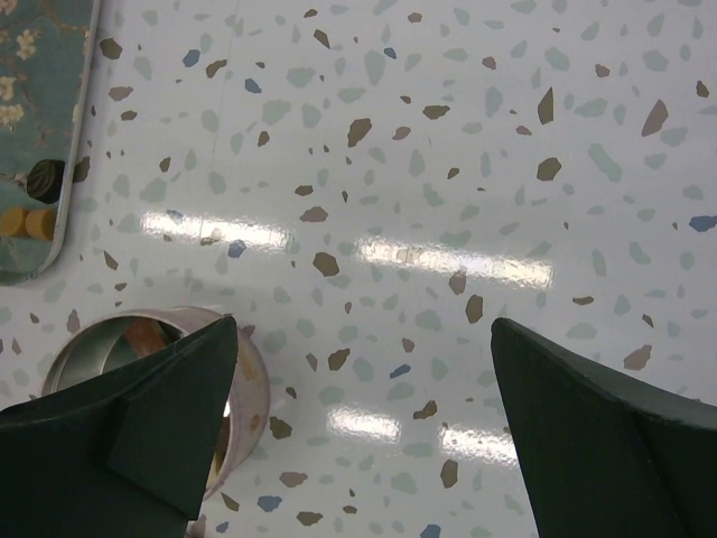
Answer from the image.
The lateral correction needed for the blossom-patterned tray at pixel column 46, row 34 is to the left.
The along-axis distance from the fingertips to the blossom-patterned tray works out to 29.6cm.
